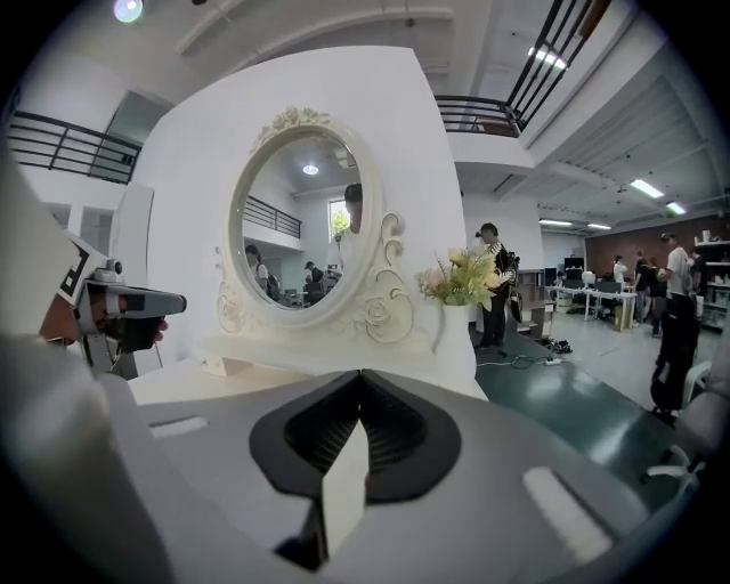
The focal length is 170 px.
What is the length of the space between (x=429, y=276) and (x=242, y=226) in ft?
2.067

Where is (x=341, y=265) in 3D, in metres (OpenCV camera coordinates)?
(-0.054, -0.057, 0.445)

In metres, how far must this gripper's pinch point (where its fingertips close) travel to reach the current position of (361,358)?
0.283

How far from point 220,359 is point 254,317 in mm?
166

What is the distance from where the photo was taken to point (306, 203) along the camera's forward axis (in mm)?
472

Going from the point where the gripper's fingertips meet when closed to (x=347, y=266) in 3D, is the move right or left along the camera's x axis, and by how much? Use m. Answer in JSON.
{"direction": "left", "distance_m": 0.030}

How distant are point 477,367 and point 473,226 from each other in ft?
7.662

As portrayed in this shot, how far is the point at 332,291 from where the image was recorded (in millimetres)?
423

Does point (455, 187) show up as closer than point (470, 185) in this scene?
Yes

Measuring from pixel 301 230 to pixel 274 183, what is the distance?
0.725 feet

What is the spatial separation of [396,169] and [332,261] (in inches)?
11.75

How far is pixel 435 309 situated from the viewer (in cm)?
39.7

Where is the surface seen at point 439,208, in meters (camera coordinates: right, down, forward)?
(0.195, -0.199, 0.393)

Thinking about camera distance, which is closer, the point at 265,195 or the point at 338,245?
the point at 338,245

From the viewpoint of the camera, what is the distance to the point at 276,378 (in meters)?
0.432

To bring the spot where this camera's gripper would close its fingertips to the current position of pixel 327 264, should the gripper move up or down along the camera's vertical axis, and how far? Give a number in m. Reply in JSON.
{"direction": "up", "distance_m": 0.115}

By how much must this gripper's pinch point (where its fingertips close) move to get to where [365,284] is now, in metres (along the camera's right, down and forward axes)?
(0.014, -0.059, 0.303)

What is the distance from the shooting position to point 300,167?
0.468 meters

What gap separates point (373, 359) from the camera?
1.179 feet

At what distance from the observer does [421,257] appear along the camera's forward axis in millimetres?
401

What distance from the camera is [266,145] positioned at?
447mm

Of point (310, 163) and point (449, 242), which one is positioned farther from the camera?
point (310, 163)

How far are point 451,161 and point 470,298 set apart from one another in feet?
1.233

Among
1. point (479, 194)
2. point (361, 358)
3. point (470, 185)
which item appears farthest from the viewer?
point (479, 194)

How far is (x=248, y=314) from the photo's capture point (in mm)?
499

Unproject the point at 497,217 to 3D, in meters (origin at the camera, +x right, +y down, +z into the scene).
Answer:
(2.476, -1.274, 2.561)

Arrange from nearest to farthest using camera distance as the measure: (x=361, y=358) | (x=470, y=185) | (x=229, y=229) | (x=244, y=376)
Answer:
(x=361, y=358), (x=244, y=376), (x=229, y=229), (x=470, y=185)
